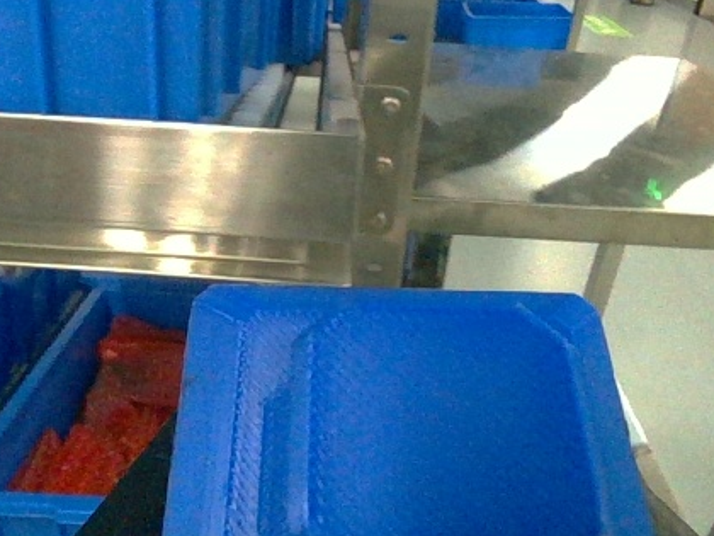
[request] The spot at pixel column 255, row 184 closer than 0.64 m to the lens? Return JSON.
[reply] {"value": true}
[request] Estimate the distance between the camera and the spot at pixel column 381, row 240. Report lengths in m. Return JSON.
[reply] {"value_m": 0.588}
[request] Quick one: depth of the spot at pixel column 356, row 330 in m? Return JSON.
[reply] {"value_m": 0.069}
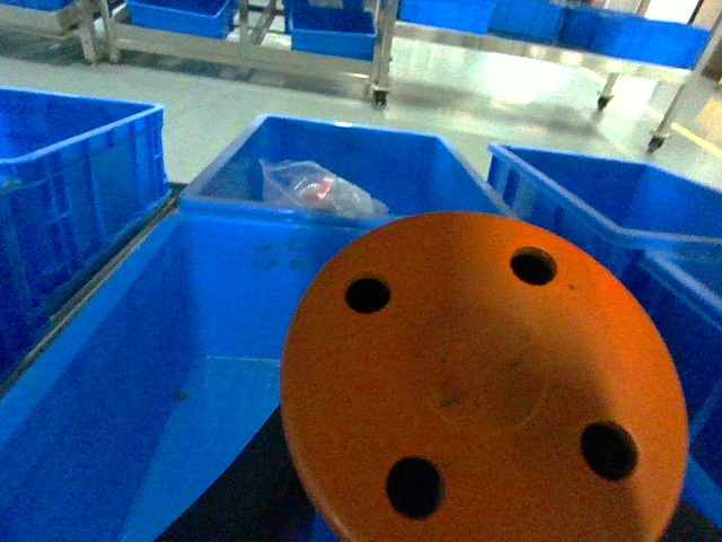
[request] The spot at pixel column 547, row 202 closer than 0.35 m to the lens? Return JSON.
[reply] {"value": false}
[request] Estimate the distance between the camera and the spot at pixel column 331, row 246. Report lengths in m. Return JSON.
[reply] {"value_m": 0.414}
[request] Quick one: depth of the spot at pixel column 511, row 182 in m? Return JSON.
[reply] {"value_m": 0.767}
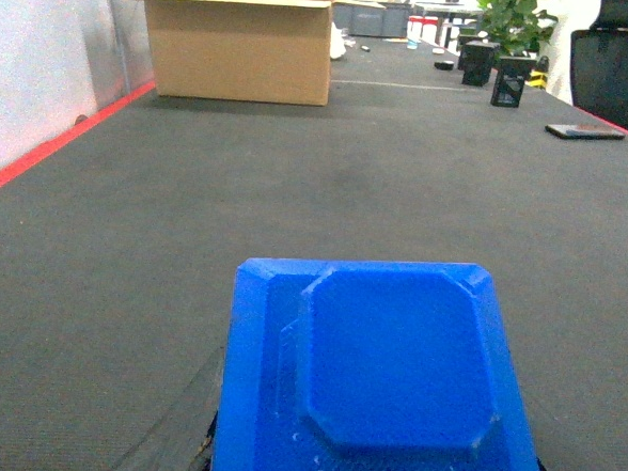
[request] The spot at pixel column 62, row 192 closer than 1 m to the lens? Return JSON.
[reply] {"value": true}
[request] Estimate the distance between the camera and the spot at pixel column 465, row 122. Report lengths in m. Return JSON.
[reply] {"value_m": 1.100}
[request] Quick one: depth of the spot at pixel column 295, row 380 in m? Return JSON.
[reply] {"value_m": 0.061}
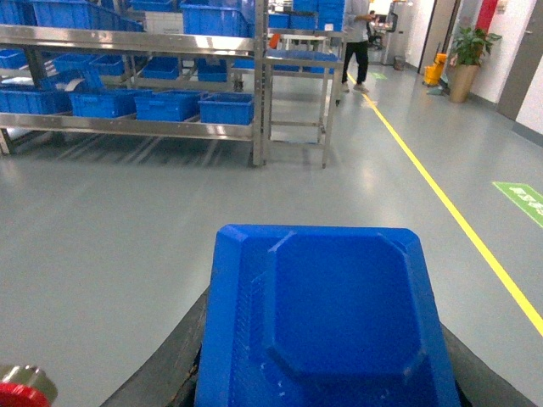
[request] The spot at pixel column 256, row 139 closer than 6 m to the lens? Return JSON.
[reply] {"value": true}
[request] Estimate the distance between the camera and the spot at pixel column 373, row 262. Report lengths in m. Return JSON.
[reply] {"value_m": 0.069}
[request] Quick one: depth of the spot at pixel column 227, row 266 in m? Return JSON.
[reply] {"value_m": 0.067}
